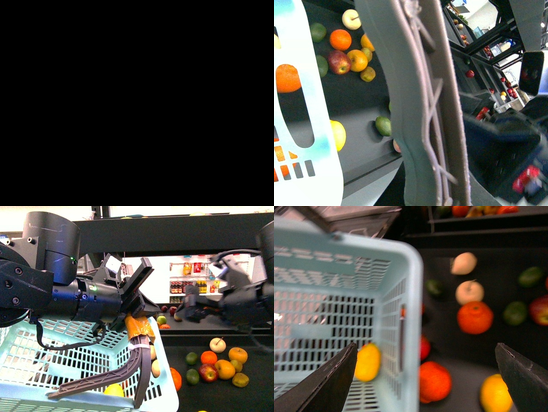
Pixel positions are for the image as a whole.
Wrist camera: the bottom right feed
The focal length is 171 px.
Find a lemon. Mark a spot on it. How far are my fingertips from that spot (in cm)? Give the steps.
Where the fingertips would meet: pixel (424, 349), depth: about 10.0 cm
Lemon: pixel (368, 361), depth: about 37.5 cm
Forward = object depth - fingertip depth = 37.5 - 10.0 = 27.5 cm
Right of the fingertips: about -10.2 cm
Down from the fingertips: about 8.9 cm
Distance = sqrt(forward^2 + right^2 + down^2) = sqrt(27.5^2 + (-10.2)^2 + 8.9^2) = 30.7 cm
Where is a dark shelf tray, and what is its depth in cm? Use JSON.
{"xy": [453, 335], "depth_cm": 53.5}
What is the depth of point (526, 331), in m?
0.476
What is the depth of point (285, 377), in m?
0.375
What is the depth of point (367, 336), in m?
0.429
